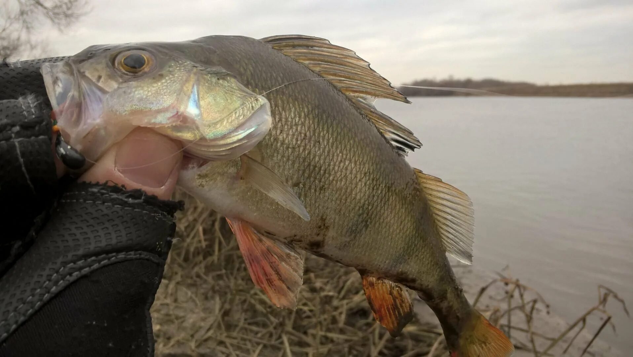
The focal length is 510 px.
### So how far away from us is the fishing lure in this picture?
It's roughly 141 mm from the lens.

